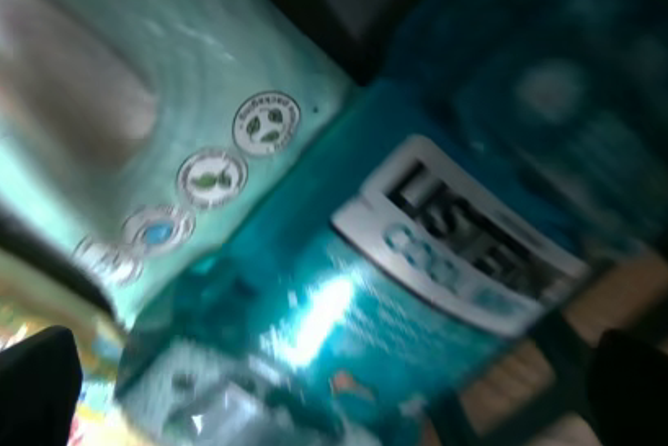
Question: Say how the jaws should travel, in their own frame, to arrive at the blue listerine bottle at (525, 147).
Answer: Right by 4.1 centimeters; up by 2.9 centimeters; forward by 2.8 centimeters

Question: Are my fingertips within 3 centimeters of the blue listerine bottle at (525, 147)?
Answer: No

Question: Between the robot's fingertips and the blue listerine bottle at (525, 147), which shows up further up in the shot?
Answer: The blue listerine bottle at (525, 147)

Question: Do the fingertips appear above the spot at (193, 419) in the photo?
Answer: Yes

